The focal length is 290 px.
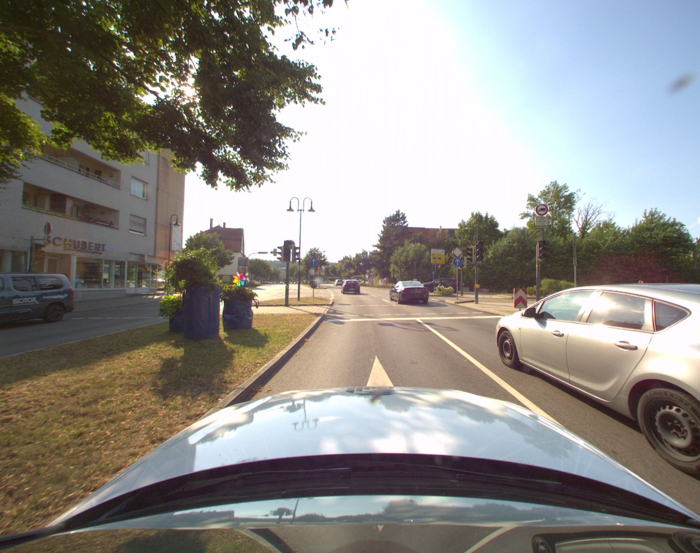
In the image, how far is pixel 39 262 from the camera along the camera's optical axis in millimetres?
15475

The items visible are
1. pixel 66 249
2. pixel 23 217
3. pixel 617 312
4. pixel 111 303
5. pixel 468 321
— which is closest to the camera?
pixel 617 312

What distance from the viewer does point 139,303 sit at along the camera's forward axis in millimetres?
19589

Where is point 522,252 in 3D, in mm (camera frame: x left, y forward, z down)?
(-18510, 30272, -2568)

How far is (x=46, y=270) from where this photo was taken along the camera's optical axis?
17.3 m

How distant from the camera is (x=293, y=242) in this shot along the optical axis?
19.1 m

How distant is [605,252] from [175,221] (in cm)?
3925

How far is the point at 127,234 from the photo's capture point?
21.8m

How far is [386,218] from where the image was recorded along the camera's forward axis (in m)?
65.4

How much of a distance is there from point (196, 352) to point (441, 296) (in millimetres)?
20306

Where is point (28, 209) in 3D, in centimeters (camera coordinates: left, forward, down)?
(1608, 1565, -330)

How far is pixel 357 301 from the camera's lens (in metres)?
19.3

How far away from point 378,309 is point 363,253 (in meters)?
42.2

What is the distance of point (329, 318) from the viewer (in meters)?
11.5

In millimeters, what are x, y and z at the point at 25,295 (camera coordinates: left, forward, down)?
(10746, 10382, 630)

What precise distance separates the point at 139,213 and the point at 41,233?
711cm

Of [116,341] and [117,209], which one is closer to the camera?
[116,341]

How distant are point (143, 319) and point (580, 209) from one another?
65749mm

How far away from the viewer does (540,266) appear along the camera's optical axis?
1153 inches

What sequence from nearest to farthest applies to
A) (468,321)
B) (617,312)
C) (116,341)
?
(617,312) < (116,341) < (468,321)

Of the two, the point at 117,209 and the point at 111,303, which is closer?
the point at 111,303

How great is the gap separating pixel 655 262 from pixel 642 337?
1273 inches
